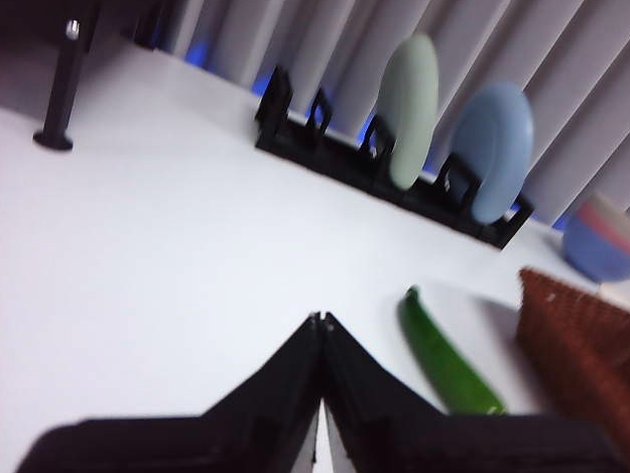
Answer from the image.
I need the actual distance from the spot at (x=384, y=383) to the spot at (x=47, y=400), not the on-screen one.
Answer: 191 millimetres.
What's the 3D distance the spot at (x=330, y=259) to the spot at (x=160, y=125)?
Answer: 238 millimetres.
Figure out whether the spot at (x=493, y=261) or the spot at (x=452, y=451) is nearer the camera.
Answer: The spot at (x=452, y=451).
